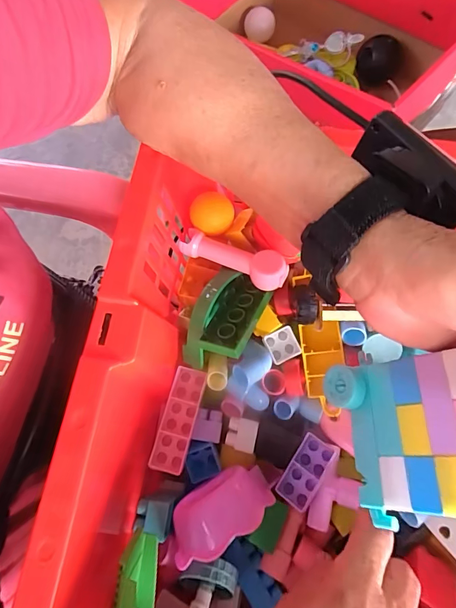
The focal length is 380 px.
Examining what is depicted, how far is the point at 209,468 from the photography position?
316 mm

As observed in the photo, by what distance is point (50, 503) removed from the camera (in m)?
0.20

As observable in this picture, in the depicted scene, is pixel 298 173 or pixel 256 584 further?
pixel 256 584

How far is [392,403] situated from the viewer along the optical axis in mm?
212

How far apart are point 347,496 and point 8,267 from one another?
28.4cm

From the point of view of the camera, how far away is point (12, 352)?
24.1cm

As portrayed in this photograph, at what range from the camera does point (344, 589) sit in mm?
202

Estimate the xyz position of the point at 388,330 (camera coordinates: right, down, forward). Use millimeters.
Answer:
(81, 12, 195)

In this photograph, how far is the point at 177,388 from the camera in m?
0.31

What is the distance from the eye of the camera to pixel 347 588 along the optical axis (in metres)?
0.20

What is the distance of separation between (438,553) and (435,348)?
0.577 ft

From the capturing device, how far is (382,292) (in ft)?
0.57

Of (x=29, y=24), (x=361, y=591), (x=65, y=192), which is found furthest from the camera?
(x=65, y=192)

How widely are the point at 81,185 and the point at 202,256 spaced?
0.17 meters

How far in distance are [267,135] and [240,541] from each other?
29.4 centimetres

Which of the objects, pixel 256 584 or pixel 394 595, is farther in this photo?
pixel 256 584

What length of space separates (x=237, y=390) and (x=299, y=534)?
0.396 feet

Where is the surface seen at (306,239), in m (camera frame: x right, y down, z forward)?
(0.040, -0.034, 0.191)

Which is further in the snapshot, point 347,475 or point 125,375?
point 347,475

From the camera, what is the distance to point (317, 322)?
29.6cm

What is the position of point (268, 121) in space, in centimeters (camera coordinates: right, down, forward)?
(2.2, -9.8, 19.2)

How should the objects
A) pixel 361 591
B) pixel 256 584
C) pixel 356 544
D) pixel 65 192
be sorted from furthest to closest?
pixel 65 192 > pixel 256 584 > pixel 356 544 > pixel 361 591

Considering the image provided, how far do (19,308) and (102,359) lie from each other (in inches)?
2.72
